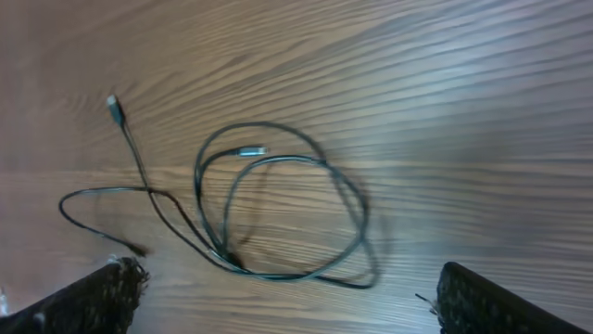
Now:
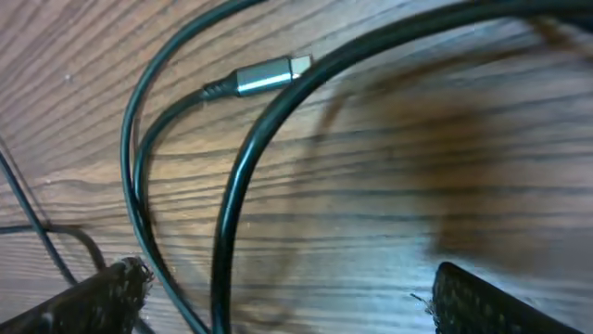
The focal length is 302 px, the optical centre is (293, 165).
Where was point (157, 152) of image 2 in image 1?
[208, 167]
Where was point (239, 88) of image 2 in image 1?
[240, 154]
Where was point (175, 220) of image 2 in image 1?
[211, 195]
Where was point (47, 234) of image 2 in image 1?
[151, 193]
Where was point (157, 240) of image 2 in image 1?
[202, 203]
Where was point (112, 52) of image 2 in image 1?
[196, 126]
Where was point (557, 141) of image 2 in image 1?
[327, 188]
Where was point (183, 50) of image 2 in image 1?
[224, 133]
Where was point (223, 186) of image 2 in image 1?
[231, 185]
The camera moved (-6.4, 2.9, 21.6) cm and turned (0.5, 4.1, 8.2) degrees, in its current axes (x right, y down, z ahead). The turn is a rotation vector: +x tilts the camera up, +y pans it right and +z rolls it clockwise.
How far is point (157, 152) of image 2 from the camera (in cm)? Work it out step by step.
Match in image 1: (208, 167)
Lens distortion: small
Corrected for the turn = (208, 167) rotated by (-0.5, -4.1, -8.2) degrees = (186, 184)
Disparity in y = 184 − 152 = 32 px
Pixels from centre = 184 − 165 = 19 px
Depth = (focal length × move down − pixels from centre × move ahead) / disparity = (302 × 2.9 − 19 × 21.6) / 32 = (875.8 − 410.4) / 32 = 465.4 / 32 = 14.5 cm
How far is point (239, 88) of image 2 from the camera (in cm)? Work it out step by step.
Match in image 1: (240, 154)
Lens distortion: small
Corrected for the turn = (240, 154) rotated by (-0.5, -4.1, -8.2) degrees = (217, 166)
Disparity in y = 166 − 88 = 78 px
Pixels from centre = 166 − 165 = 1 px
Depth = (focal length × move down − pixels from centre × move ahead) / disparity = (302 × 2.9 − 1 × 21.6) / 78 = (875.8 − 21.6) / 78 = 854.2 / 78 = 11.0 cm
